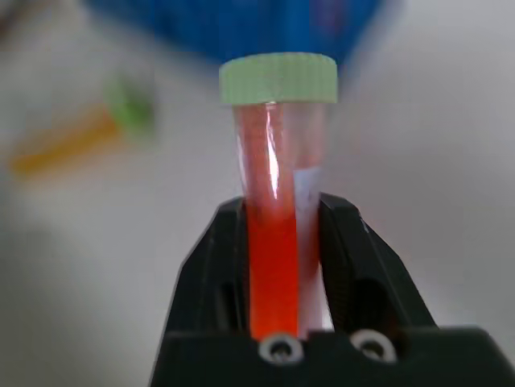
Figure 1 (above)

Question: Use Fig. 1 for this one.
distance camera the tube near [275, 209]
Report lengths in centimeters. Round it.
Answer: Its depth is about 9 centimetres.

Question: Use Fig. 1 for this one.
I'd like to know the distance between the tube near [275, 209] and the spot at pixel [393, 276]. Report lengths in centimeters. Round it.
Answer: I get 3 centimetres.

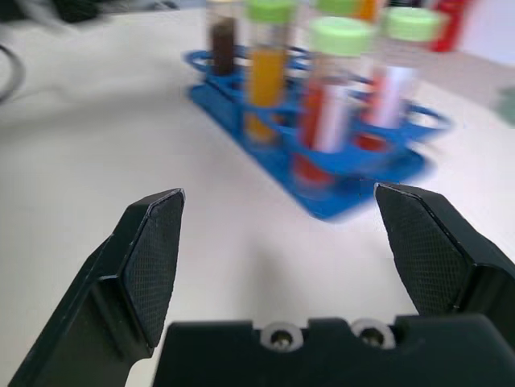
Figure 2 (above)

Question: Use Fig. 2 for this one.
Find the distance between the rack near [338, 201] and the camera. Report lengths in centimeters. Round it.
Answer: Estimated at 23 centimetres.

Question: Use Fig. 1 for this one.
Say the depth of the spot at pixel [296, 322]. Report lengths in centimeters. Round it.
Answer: 9 centimetres from the camera.

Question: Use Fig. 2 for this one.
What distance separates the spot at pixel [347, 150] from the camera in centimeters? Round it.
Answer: 21 centimetres from the camera.

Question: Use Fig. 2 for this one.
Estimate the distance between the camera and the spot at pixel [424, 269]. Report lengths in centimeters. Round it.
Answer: About 8 centimetres.

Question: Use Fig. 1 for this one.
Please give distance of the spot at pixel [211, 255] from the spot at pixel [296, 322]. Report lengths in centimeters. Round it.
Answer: My estimate is 4 centimetres.

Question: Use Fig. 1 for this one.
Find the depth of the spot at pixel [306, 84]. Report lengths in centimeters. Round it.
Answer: 8 centimetres, roughly.

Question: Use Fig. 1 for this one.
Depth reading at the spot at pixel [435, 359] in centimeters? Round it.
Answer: It's 5 centimetres away.

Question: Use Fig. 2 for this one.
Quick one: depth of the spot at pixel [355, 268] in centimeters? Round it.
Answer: Maybe 19 centimetres.

